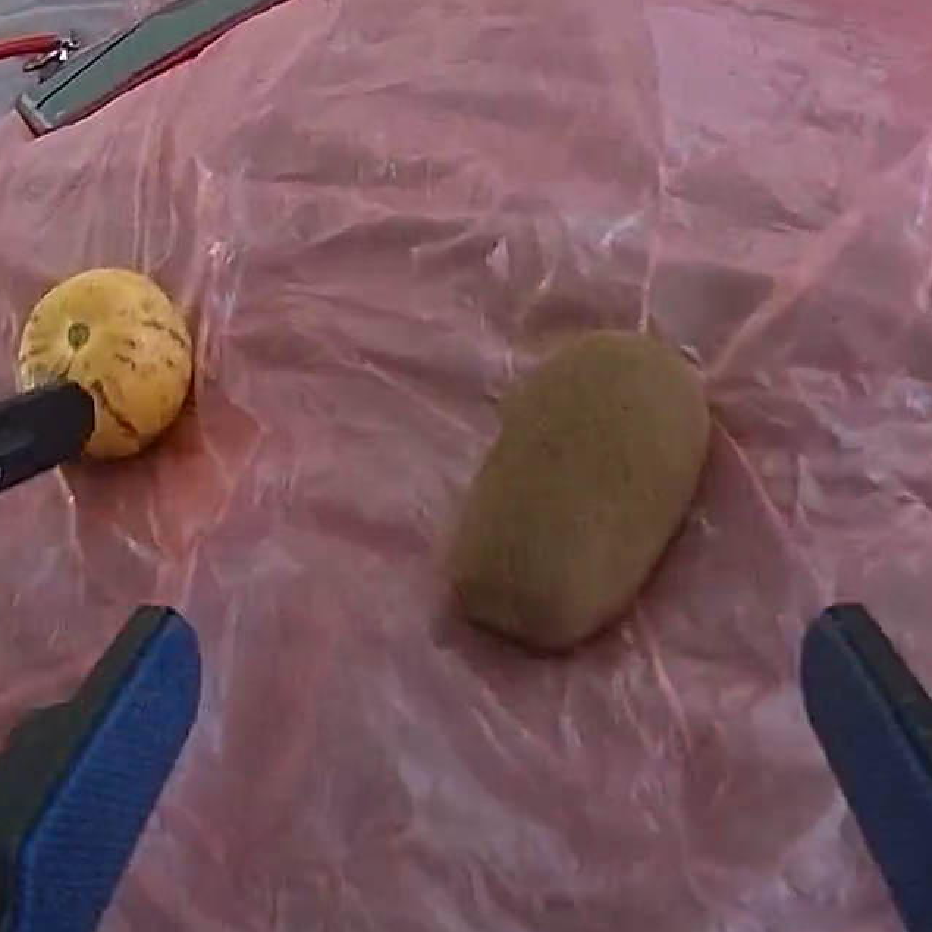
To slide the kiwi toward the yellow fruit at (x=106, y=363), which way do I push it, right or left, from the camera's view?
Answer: Left
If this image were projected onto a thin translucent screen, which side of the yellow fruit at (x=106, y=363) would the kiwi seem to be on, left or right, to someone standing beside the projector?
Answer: Right
